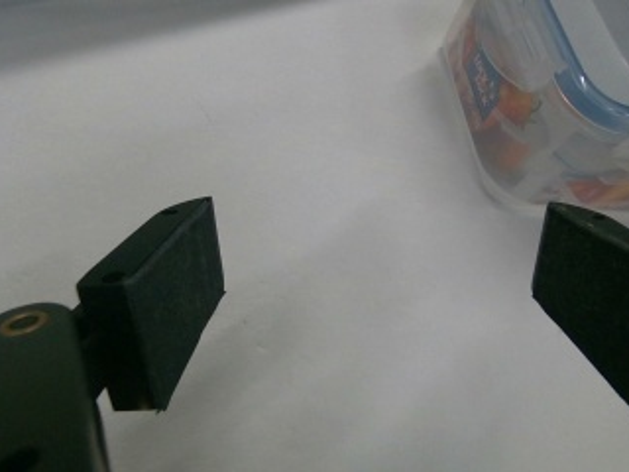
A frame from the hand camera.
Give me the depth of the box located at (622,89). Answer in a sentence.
Its depth is about 13.1 centimetres.
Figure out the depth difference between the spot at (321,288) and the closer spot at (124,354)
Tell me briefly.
Around 7.8 centimetres deeper.
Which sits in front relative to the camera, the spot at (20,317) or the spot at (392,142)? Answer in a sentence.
That would be the spot at (20,317).
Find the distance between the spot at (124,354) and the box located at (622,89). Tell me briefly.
15.9 centimetres or so.
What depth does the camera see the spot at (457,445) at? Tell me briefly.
About 13.6 centimetres from the camera.
